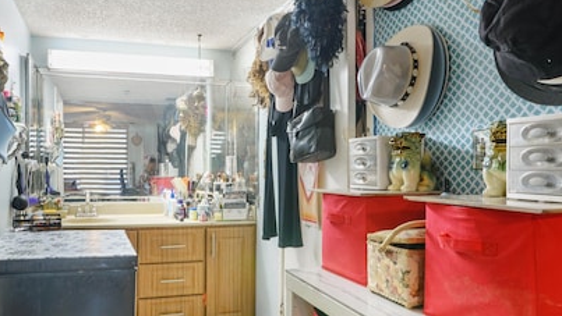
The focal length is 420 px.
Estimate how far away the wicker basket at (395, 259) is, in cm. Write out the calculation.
Edges: (409, 221), (409, 308)
Actual size ≈ 26.0 cm
Size in the image = 308 − 221 = 87 px
Depth = focal length × actual size ÷ size in the image = 420 × 26.0 ÷ 87 = 125.5 cm
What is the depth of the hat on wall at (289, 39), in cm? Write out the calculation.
Edges: (291, 12), (284, 72)
Actual size ≈ 30.6 cm
Size in the image = √((291 − 284)² + (72 − 12)²) = 60 px
Depth = focal length × actual size ÷ size in the image = 420 × 30.6 ÷ 60 = 214.2 cm
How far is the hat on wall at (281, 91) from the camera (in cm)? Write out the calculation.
Edges: (279, 72), (279, 112)
Actual size ≈ 22.1 cm
Size in the image = 112 − 72 = 40 px
Depth = focal length × actual size ÷ size in the image = 420 × 22.1 ÷ 40 = 232.1 cm
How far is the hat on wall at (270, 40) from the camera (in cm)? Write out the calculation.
Edges: (274, 13), (265, 62)
Actual size ≈ 29.8 cm
Size in the image = √((274 − 265)² + (62 − 13)²) = 50 px
Depth = focal length × actual size ÷ size in the image = 420 × 29.8 ÷ 50 = 250.3 cm
